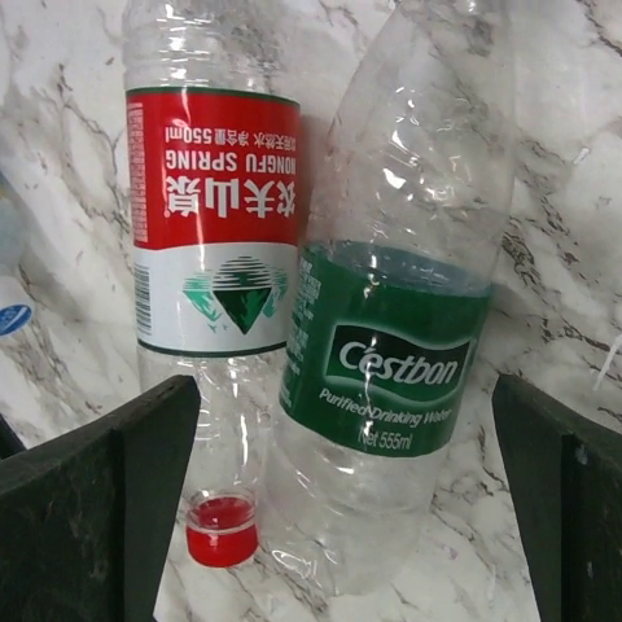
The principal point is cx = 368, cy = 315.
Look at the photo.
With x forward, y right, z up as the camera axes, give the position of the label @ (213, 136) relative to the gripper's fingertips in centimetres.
(3.5, -4.4, 7.7)
